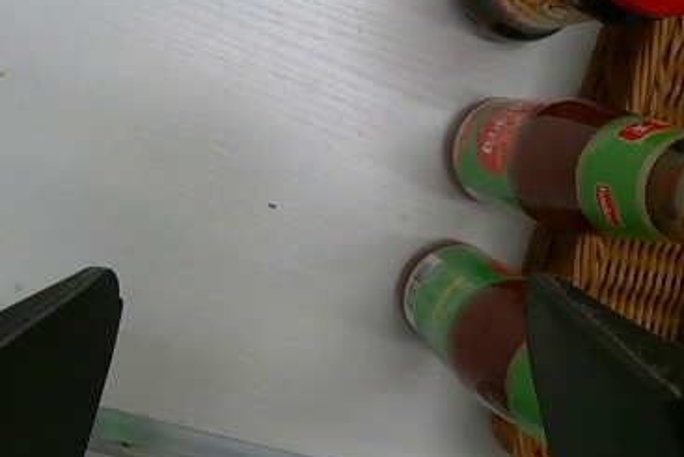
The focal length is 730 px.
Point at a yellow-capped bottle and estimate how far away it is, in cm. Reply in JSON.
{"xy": [571, 163], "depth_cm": 24.8}
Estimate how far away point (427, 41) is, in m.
0.357
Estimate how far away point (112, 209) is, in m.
0.342
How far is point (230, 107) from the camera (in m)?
0.344
